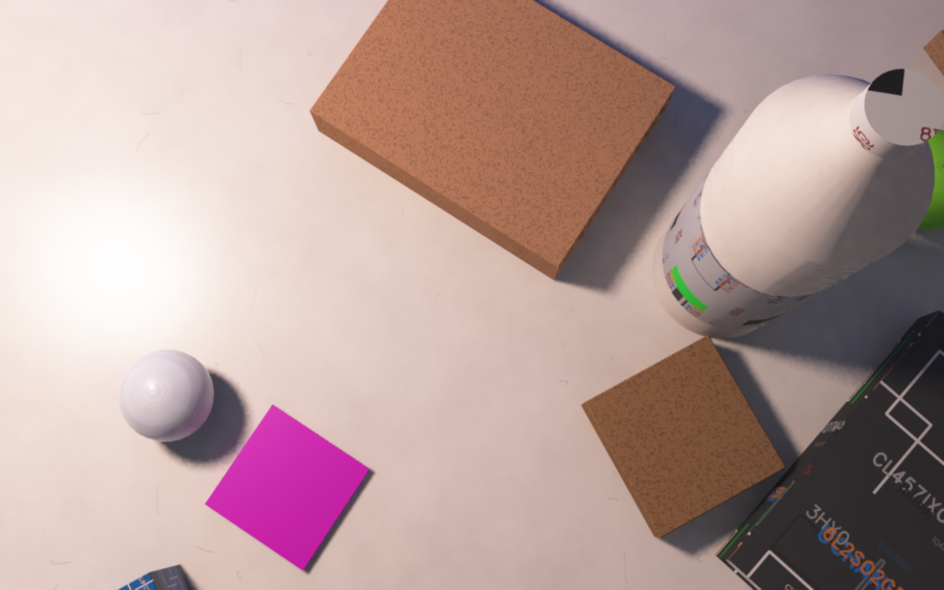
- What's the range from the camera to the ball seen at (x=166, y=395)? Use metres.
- 0.640 meters
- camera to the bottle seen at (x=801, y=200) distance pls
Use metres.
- 0.453 meters
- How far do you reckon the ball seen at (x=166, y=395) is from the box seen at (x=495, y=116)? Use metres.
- 0.264 meters
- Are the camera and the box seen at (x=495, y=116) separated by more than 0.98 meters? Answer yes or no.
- no
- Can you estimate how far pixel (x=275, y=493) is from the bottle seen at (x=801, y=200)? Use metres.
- 0.382 meters
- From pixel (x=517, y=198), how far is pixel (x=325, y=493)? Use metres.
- 0.220 meters
